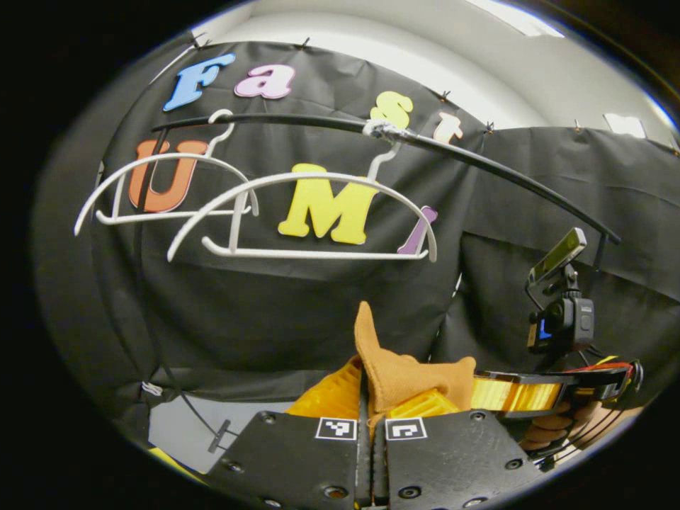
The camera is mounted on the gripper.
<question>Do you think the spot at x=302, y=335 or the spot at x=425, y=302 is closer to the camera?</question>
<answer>the spot at x=302, y=335</answer>
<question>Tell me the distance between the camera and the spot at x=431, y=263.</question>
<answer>0.963 metres</answer>
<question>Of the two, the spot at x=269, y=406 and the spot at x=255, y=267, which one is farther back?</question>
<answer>the spot at x=269, y=406</answer>
